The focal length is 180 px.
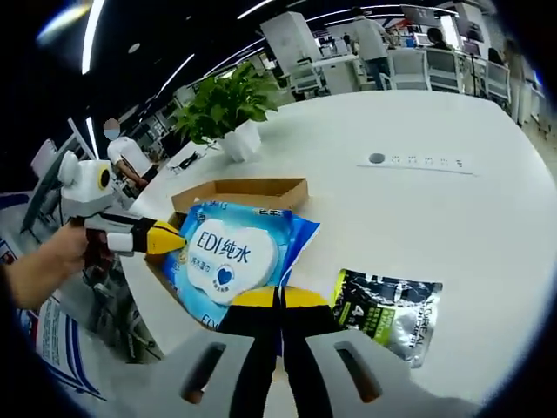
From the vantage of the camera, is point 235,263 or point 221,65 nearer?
point 235,263

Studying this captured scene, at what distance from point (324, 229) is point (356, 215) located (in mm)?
63

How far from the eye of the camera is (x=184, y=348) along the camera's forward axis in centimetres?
4.6

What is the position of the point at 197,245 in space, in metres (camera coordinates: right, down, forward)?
(-0.088, 0.042, 0.179)

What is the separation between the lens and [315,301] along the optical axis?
0.275 feet

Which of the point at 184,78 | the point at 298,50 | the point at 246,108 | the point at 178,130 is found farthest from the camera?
the point at 184,78

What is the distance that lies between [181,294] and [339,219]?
10.82 inches

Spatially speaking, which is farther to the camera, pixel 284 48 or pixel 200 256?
pixel 284 48

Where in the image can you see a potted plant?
[228,109]

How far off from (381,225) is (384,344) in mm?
187

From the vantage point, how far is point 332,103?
0.727 m

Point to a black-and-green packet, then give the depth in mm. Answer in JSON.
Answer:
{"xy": [387, 313], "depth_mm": 174}

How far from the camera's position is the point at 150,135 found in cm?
503.6

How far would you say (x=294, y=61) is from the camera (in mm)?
4111

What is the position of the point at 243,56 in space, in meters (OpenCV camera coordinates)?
(-1.220, -5.001, 4.536)

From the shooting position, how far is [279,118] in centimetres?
82.9

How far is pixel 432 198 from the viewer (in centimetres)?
24.8

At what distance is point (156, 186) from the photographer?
1.067m
